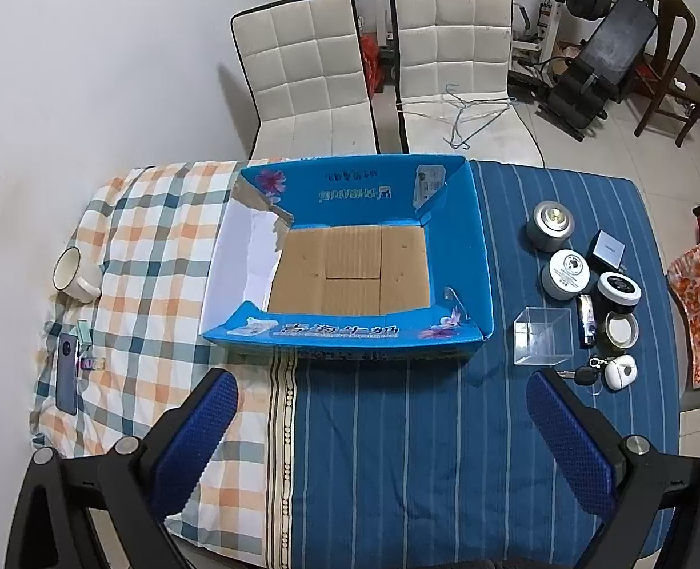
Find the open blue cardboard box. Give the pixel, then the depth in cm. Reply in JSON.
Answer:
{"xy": [459, 255], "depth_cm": 43.0}

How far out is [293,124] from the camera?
3.685 ft

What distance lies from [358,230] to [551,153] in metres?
1.415

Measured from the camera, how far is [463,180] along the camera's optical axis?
1.439 ft

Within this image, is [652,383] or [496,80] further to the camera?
[496,80]

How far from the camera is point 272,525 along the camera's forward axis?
395 mm

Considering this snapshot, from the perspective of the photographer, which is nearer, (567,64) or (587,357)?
(587,357)

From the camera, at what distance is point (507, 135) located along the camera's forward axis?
95.8 centimetres

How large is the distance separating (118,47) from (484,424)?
3.570 feet

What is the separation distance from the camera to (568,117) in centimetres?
138.8

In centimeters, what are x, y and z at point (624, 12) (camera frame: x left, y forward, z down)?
(-138.4, 95.6, -140.5)

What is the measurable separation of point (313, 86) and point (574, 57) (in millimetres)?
1487

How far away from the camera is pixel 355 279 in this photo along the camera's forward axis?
512mm

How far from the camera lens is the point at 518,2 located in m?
1.340

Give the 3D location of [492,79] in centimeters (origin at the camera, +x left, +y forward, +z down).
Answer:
(-48.5, 99.9, -71.6)

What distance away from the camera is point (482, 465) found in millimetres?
387

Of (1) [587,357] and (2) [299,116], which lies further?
(2) [299,116]

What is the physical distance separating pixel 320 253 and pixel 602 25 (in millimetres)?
1906
